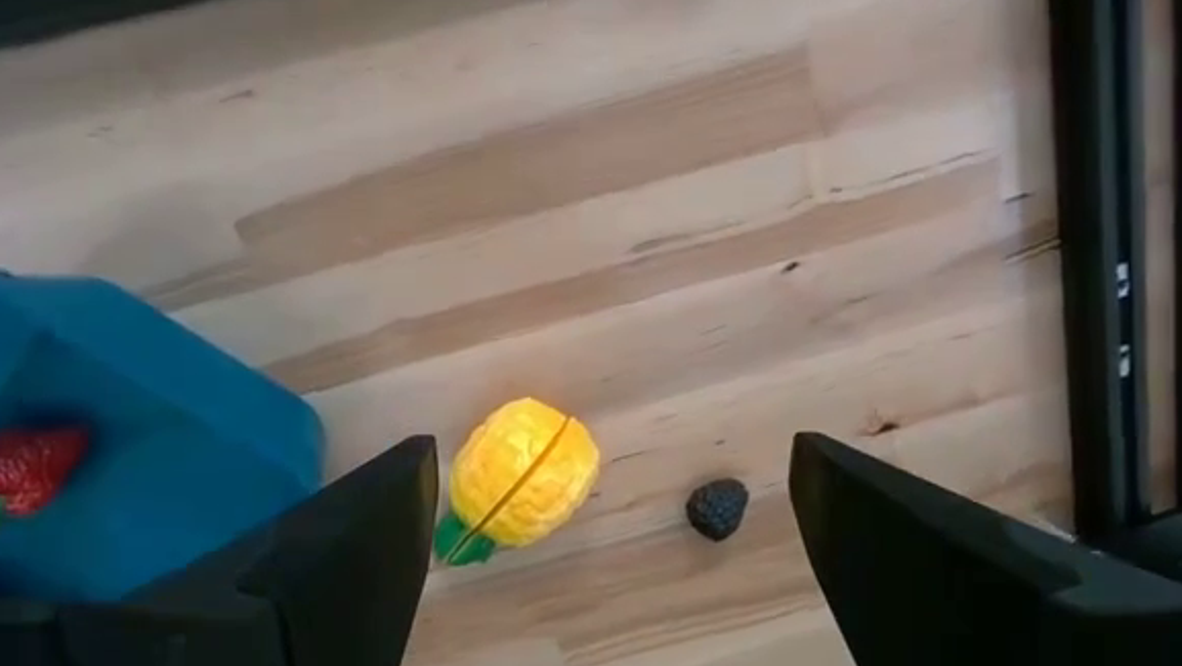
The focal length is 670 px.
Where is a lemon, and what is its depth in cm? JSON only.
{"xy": [521, 470], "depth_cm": 23.2}
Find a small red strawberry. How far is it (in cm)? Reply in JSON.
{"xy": [17, 466], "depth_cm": 22.4}
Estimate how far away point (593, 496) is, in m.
0.287
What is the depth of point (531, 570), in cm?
29.2
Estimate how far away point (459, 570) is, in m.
0.288
